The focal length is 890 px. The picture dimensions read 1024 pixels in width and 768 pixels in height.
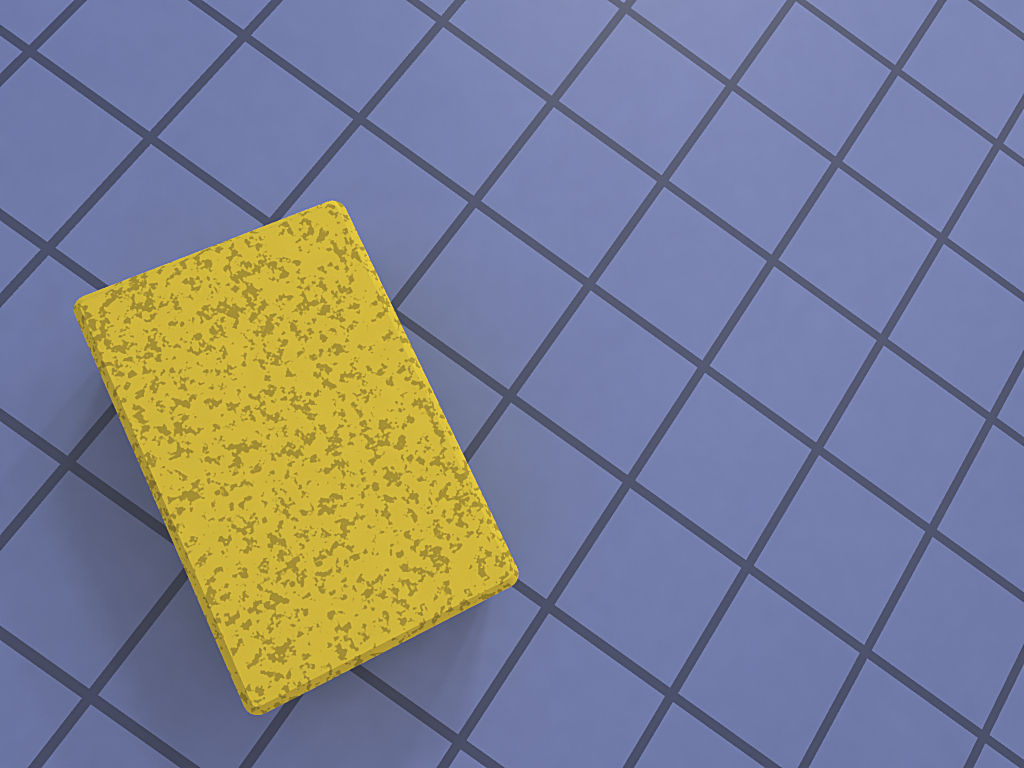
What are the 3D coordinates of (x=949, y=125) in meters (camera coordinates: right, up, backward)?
(0.142, 0.084, -0.289)

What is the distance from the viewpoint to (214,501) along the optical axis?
0.20 meters

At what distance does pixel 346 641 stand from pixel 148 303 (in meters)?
0.09

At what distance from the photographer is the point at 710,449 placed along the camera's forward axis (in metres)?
0.26

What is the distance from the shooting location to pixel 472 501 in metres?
0.20

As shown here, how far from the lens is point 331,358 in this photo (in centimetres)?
20.5

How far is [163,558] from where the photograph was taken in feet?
0.74

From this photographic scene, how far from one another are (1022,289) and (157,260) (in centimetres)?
26.1

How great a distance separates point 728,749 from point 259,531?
5.46 inches

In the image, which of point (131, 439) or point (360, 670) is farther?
point (360, 670)

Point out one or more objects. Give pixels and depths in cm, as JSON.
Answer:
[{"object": "sponge", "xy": [294, 452], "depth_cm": 20.0}]

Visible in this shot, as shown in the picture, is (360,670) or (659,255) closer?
(360,670)

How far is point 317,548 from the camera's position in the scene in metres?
0.20

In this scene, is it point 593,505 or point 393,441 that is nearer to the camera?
point 393,441

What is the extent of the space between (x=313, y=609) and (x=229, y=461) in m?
0.04

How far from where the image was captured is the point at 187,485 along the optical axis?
0.20 m

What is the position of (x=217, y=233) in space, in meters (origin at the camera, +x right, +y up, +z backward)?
(-0.081, 0.042, -0.245)

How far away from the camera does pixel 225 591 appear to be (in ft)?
0.63
